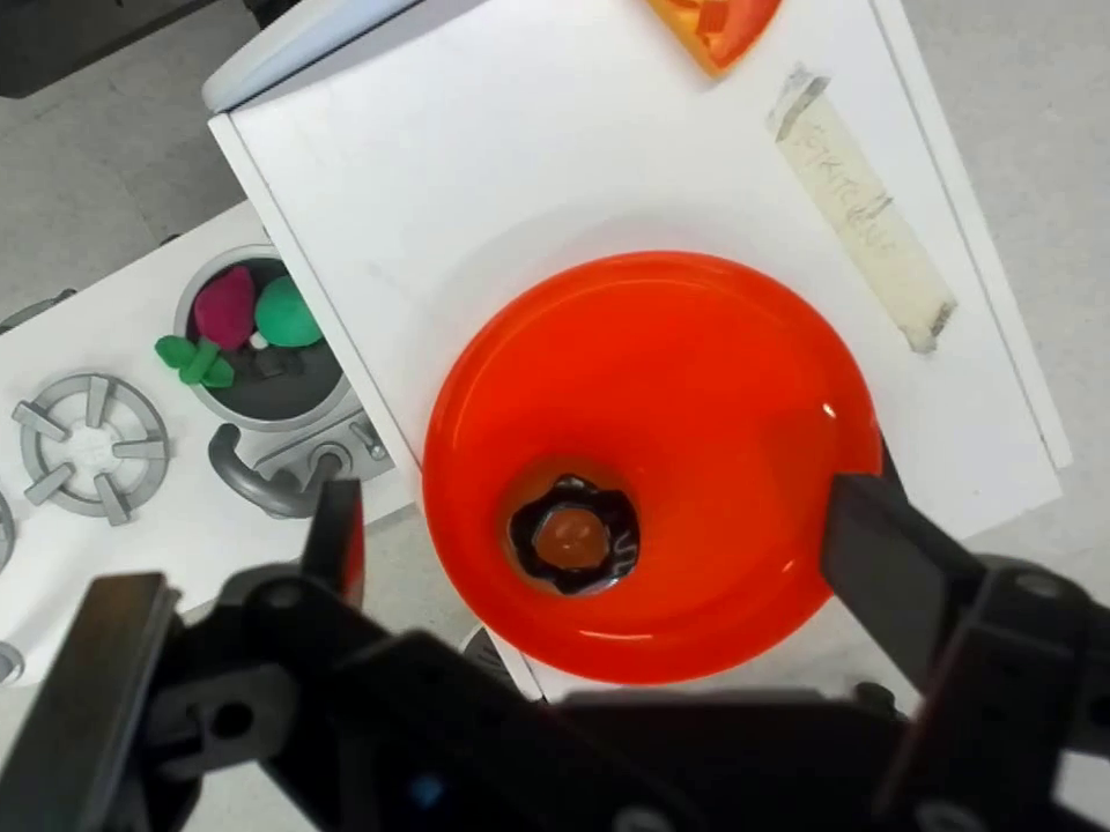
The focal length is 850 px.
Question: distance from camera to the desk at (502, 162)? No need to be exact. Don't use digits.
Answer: Thirty-four centimetres

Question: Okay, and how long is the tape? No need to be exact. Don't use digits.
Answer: Twelve centimetres

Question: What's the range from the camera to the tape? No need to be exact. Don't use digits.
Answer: Thirty-four centimetres

